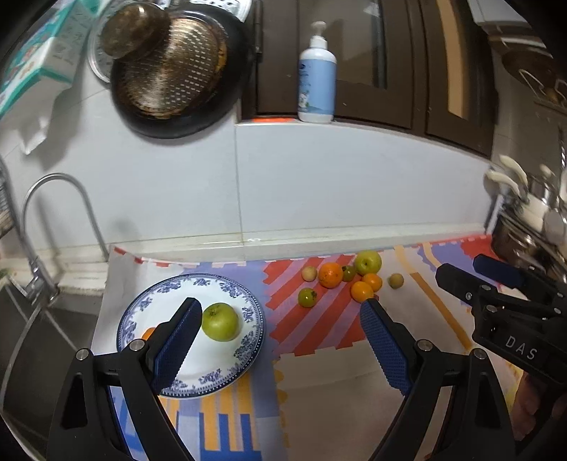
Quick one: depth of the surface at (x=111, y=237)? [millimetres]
The camera is 340 mm from the surface at (x=111, y=237).

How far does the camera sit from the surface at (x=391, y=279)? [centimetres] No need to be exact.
34 cm.

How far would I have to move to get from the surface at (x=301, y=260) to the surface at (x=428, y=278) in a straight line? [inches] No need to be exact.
About 10 in apart.

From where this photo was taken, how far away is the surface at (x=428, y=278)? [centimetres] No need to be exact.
It's roughly 36 cm from the lens.

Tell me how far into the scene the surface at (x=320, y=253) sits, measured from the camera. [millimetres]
Depth: 405 mm.

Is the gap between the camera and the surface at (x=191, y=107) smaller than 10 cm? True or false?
false

